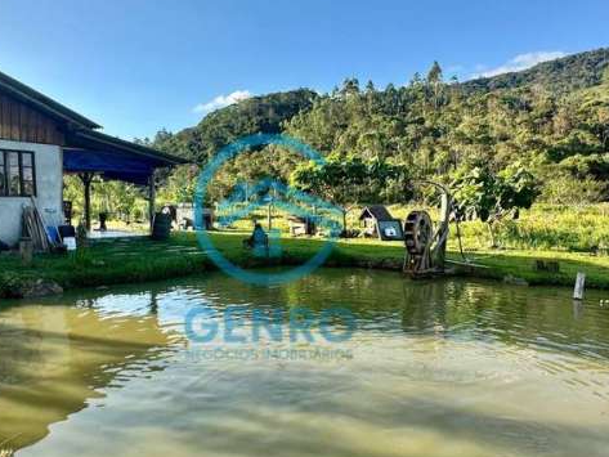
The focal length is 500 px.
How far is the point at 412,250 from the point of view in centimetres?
1422

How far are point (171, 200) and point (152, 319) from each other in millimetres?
37529

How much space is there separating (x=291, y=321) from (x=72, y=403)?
177 inches

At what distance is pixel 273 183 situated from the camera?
43877 millimetres

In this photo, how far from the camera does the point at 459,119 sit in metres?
62.2

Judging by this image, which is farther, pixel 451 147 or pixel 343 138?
pixel 343 138

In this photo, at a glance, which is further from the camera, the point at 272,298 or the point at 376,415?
the point at 272,298

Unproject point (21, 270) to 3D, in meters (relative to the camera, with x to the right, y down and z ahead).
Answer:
(-6.38, 0.95, 10.72)

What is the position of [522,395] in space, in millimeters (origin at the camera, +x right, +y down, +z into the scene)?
(2383, 1847, 5586)

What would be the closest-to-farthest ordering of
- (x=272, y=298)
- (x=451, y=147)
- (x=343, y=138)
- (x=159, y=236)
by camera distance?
1. (x=272, y=298)
2. (x=159, y=236)
3. (x=451, y=147)
4. (x=343, y=138)

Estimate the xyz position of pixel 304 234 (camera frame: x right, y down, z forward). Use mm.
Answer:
(-38, 358, 26526)

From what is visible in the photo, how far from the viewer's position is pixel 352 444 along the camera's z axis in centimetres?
427

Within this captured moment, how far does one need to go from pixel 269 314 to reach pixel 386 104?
76.6 m

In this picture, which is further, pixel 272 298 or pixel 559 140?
pixel 559 140

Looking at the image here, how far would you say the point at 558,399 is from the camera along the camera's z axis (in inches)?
218

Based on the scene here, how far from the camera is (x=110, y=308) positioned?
9.33m

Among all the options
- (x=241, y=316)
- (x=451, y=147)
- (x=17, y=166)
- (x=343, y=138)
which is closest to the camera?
(x=241, y=316)

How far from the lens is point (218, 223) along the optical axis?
118 ft

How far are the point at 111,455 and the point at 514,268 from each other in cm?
1272

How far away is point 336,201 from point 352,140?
30267mm

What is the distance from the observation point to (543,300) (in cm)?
1112

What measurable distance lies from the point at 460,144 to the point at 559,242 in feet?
110

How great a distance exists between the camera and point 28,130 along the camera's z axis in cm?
1442
